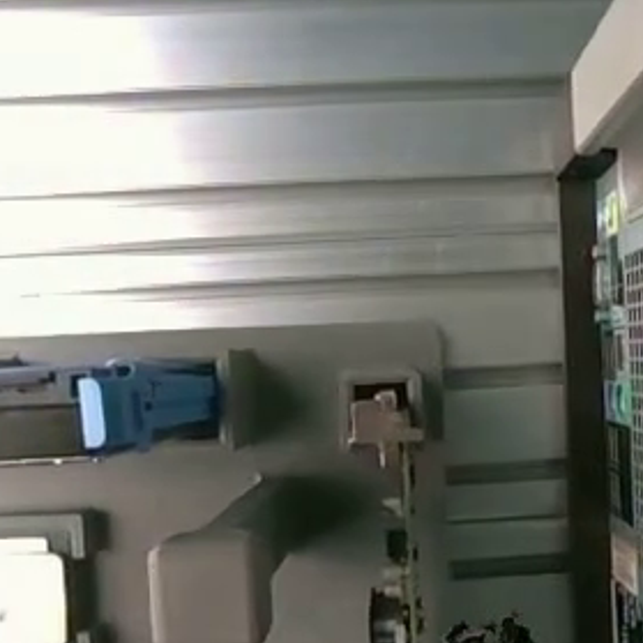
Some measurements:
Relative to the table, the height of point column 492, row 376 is 0 cm.
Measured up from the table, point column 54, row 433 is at 16 cm.
